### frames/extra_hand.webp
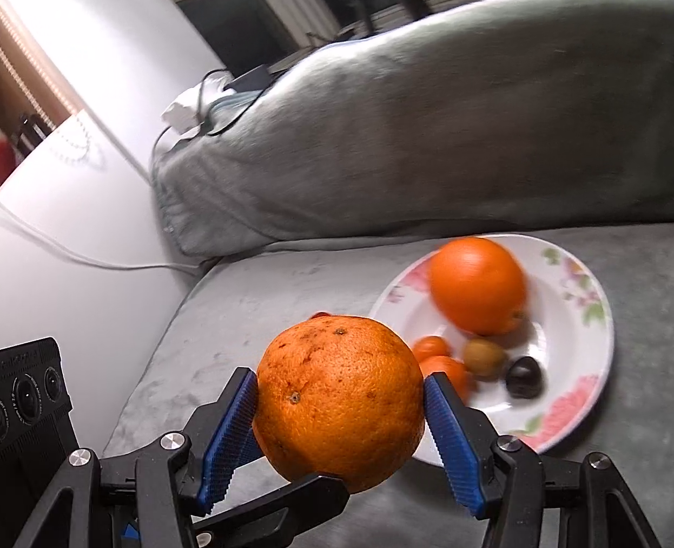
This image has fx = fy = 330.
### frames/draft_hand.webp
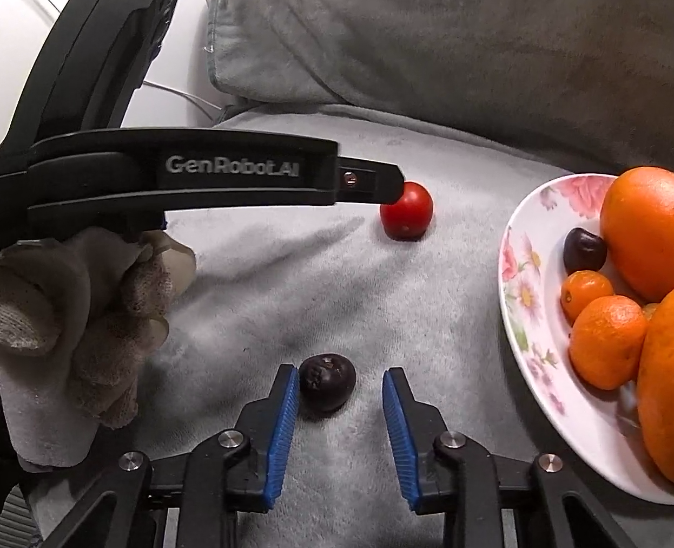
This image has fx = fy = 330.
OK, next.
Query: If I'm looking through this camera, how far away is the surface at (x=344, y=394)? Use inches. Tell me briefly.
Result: I'd say 4.8 inches.
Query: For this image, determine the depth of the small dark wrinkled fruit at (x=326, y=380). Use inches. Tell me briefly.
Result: 4.7 inches from the camera.
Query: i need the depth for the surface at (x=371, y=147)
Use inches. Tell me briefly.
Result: 10.4 inches.
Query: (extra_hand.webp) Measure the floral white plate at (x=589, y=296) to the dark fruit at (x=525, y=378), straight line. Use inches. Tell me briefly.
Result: ~2.8 inches
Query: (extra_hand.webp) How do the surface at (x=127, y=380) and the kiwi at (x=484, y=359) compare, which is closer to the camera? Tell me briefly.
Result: It's the kiwi at (x=484, y=359).
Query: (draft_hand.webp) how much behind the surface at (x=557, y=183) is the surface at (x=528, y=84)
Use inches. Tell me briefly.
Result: Looks like 1.3 inches.
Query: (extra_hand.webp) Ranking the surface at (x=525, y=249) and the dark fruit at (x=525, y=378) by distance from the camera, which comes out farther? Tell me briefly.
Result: The surface at (x=525, y=249) sits farther back.
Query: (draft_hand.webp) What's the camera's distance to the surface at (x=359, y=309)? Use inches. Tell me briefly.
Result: I'd estimate 6.3 inches.
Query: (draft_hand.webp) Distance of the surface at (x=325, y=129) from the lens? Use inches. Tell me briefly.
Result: Estimated at 12.2 inches.
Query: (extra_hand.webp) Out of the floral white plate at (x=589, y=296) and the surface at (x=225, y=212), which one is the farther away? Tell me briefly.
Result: My answer is the surface at (x=225, y=212).
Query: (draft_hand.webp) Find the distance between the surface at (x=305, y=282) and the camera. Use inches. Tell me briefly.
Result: Its depth is about 7.1 inches.
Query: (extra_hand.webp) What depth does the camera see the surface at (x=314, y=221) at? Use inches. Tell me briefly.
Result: Depth: 15.8 inches.
